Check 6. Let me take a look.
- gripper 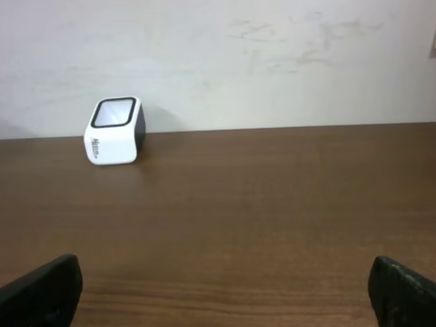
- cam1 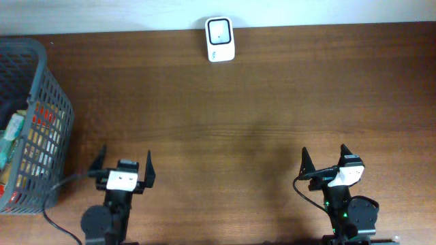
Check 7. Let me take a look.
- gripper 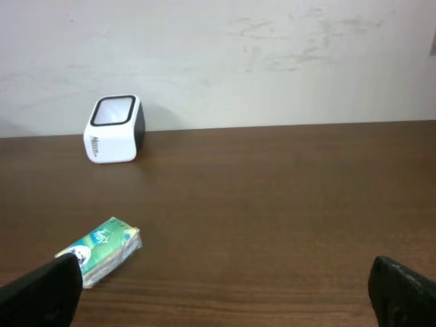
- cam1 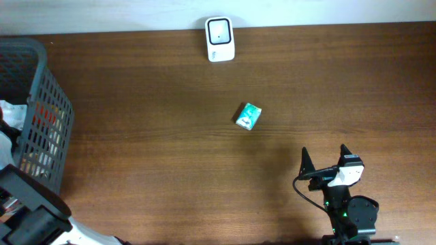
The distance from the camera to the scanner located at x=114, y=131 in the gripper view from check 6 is 20 inches.
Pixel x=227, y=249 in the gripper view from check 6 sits 13 inches from the camera.
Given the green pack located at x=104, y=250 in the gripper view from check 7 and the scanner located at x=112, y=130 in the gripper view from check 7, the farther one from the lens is the scanner.
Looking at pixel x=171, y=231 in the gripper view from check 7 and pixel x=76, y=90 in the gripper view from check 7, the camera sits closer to pixel x=171, y=231 in the gripper view from check 7.
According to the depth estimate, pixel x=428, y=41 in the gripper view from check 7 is 20 inches from the camera.
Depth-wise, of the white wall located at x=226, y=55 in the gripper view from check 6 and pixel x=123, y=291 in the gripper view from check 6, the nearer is pixel x=123, y=291 in the gripper view from check 6.
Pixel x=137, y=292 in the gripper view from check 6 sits 12 inches from the camera.
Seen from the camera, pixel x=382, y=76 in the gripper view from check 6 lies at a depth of 22 inches.
